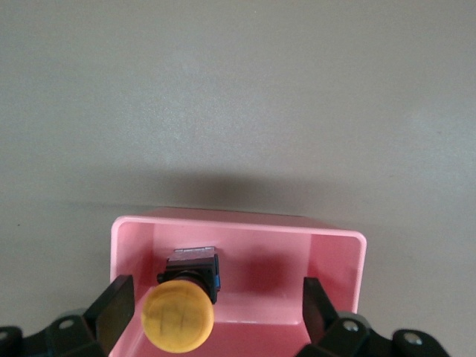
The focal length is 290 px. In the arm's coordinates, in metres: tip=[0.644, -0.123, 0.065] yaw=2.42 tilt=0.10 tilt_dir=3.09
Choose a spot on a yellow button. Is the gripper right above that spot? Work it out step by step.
Yellow button: pixel (178, 317)
Going straight down, the gripper lands at: (219, 257)
Gap right in the image ≈ -0.023 m
Gap up in the image ≈ -0.011 m
Image right, in the arm's axes = (cos(yaw), sin(yaw)) = (cos(2.42), sin(2.42)) = (-0.751, 0.661)
Image up, in the arm's axes = (-sin(yaw), cos(yaw)) = (-0.661, -0.751)
Move = gap right × image right + gap up × image up = -0.023 × (-0.751, 0.661) + (-0.011) × (-0.661, -0.751) = (0.025, -0.007) m
New position = tip + move = (0.644, -0.123) + (0.025, -0.007) = (0.669, -0.130) m
Distance to move = √(0.025² + (-0.007)²) = 0.026 m
Lined up (within 0.02 m)? 0.026 ≥ 0.02, so no
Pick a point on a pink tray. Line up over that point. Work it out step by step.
Pink tray: pixel (238, 223)
Going straight down, the gripper lands at: (219, 257)
Gap right in the image ≈ 0.011 m
Gap up in the image ≈ 0.035 m
Image right, in the arm's axes = (cos(yaw), sin(yaw)) = (cos(2.42), sin(2.42)) = (-0.751, 0.661)
Image up, in the arm's axes = (-sin(yaw), cos(yaw)) = (-0.661, -0.751)
Move = gap right × image right + gap up × image up = 0.011 × (-0.751, 0.661) + 0.035 × (-0.661, -0.751) = (-0.031, -0.019) m
New position = tip + move = (0.644, -0.123) + (-0.031, -0.019) = (0.613, -0.142) m
Distance to move = √((-0.031)² + (-0.019)²) = 0.036 m
Lined up to begin with (within 0.02 m)? 0.036 ≥ 0.02, so no
